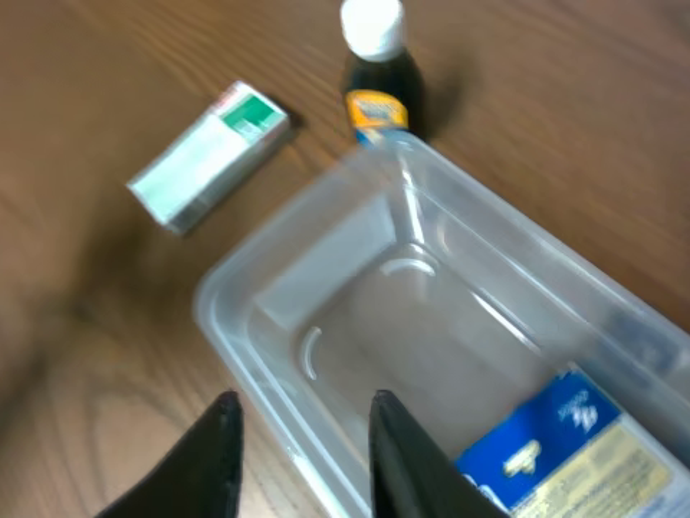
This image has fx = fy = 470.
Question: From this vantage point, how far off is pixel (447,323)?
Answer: 28.1 centimetres

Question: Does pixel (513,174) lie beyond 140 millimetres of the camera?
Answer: yes

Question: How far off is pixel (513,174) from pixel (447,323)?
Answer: 11.0 centimetres

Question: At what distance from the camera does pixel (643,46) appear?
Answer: 33.4 centimetres

